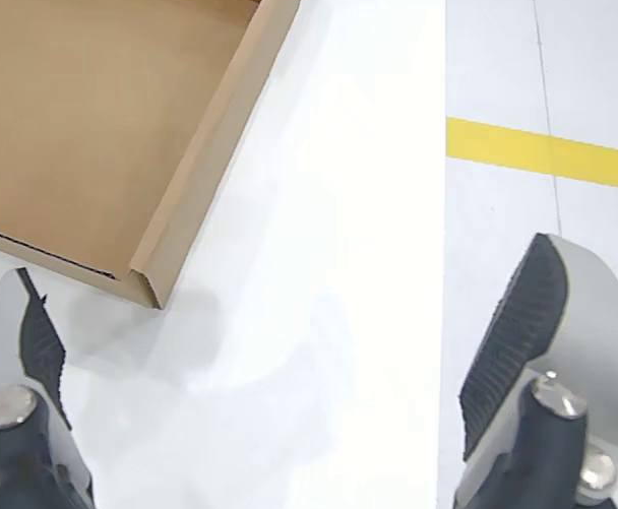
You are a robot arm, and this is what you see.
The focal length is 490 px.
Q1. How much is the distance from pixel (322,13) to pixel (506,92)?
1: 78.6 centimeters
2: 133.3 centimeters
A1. 1

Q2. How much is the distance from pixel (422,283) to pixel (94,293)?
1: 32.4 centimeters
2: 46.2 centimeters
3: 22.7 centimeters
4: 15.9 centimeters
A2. 4

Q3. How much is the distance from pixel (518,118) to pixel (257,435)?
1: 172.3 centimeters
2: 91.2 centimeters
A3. 2

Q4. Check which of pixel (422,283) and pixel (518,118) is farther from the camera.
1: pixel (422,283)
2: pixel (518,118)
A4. 2

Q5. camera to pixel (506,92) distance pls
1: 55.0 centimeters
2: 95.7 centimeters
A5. 2

